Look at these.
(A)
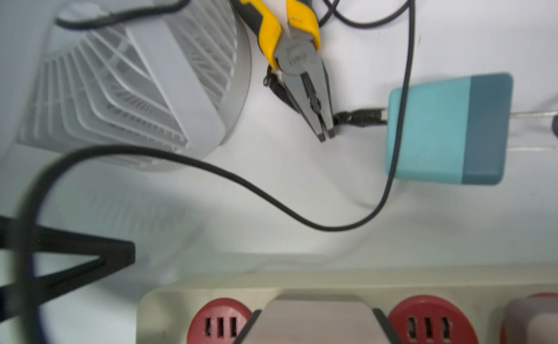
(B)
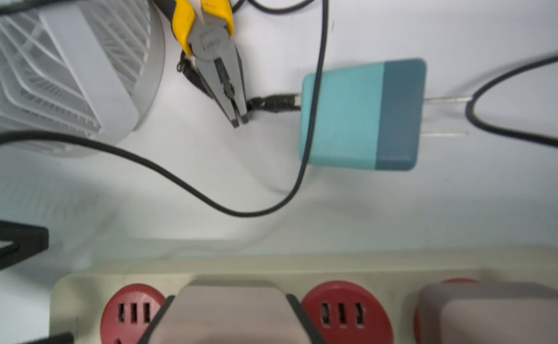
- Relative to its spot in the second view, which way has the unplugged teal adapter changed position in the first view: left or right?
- Right.
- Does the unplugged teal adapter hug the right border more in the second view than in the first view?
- No.
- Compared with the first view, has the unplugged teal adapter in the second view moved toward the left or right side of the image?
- Left.
